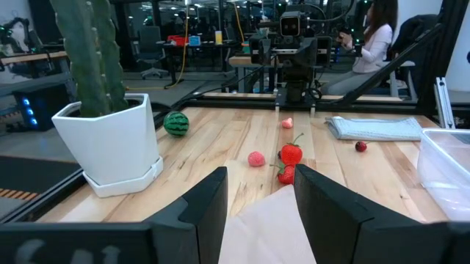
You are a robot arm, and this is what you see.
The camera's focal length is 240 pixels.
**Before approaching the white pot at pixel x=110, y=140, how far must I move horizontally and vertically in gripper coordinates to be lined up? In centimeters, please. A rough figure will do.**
left by 20 cm; down by 7 cm

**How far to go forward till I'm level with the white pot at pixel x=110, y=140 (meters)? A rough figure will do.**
about 0.22 m

